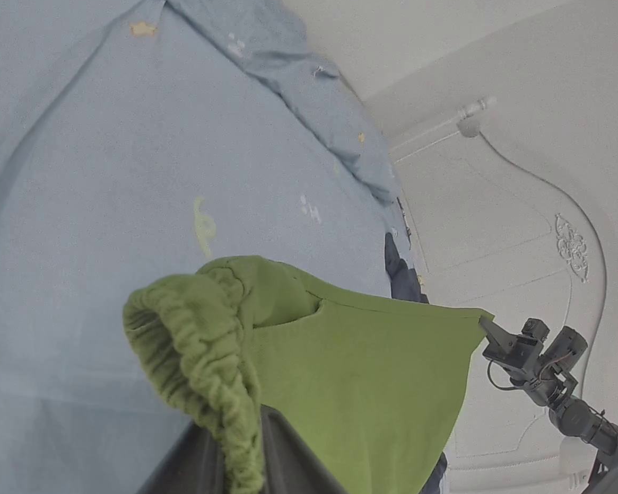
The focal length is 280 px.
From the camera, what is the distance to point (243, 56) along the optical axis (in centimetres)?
36.9

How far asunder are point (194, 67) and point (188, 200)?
0.194 m

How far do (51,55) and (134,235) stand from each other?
157mm

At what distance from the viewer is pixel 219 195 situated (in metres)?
0.230

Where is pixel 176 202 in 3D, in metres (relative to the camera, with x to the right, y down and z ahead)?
(-0.096, -0.034, 0.185)

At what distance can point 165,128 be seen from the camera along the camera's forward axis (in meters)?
0.199

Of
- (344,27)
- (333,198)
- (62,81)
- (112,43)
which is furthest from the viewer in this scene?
(344,27)

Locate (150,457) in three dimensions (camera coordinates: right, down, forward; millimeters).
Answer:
(-79, 115, 106)

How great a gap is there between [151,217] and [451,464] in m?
1.073

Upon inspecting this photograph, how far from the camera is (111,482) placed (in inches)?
3.26

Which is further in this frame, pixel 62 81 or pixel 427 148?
pixel 427 148

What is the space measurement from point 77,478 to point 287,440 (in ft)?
0.362

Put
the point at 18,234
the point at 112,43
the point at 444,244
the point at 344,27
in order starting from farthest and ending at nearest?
the point at 344,27
the point at 444,244
the point at 112,43
the point at 18,234

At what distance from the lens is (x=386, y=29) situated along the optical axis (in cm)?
125.2

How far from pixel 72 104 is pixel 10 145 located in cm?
5.7

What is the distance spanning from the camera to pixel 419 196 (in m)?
1.144

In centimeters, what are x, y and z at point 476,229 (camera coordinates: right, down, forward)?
(61.1, -6.9, 96.6)

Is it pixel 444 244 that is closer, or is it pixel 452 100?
pixel 444 244

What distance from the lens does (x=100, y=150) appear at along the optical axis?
14.1cm

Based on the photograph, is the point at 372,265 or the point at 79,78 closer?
the point at 79,78

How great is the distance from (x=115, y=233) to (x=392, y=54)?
1.750 meters

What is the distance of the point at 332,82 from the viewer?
61.5 centimetres

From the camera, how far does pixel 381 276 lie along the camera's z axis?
58.5 cm
